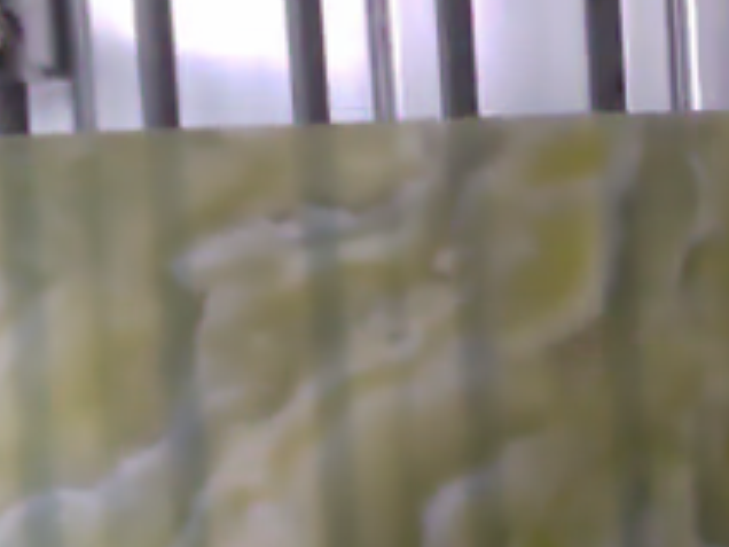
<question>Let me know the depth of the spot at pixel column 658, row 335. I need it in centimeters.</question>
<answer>~41 cm</answer>
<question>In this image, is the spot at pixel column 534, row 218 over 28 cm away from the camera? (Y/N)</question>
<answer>Y</answer>
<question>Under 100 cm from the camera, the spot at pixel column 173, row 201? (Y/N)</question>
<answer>Y</answer>
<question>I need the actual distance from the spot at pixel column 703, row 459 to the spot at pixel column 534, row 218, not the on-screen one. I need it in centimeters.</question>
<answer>~8 cm</answer>
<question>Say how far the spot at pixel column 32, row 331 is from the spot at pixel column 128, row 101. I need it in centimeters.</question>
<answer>~7 cm</answer>
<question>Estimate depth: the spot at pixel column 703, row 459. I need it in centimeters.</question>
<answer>~41 cm</answer>
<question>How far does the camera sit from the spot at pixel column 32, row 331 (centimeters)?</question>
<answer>~44 cm</answer>
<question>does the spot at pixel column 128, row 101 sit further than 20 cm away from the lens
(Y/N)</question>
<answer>Y</answer>
